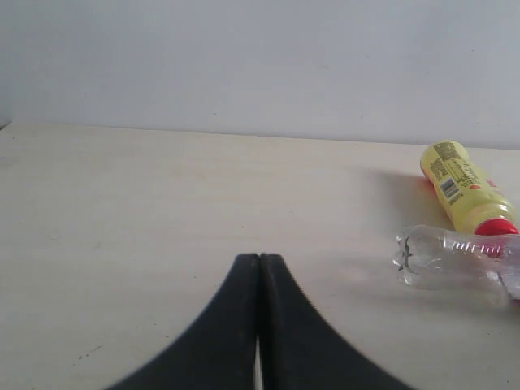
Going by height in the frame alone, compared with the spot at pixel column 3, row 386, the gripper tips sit higher.
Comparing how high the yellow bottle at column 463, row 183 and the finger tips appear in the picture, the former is higher.
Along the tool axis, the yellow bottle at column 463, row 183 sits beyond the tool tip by 35.4cm.
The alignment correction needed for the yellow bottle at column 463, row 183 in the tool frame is 24.7cm right and 10.7cm down.
